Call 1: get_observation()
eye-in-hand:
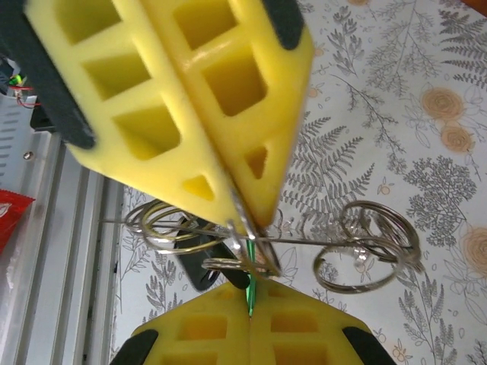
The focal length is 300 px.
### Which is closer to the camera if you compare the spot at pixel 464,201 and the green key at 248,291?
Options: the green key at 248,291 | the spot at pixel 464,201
the green key at 248,291

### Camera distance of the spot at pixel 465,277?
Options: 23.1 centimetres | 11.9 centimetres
23.1 centimetres

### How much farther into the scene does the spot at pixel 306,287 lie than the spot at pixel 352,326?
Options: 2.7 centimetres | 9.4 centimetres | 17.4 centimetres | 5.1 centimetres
17.4 centimetres

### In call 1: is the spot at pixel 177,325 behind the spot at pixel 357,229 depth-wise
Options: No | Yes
No

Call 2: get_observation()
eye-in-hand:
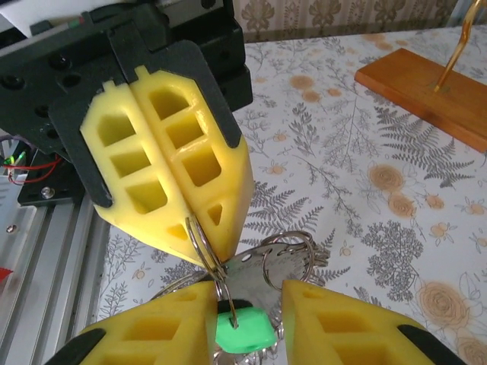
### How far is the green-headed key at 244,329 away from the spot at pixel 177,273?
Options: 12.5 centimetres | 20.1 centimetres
20.1 centimetres

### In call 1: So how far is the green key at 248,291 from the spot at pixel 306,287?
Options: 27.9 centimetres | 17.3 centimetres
17.3 centimetres

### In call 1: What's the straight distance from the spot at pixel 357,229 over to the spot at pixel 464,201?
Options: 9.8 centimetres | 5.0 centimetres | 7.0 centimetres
9.8 centimetres

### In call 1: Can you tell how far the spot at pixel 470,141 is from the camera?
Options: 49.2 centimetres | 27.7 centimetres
27.7 centimetres

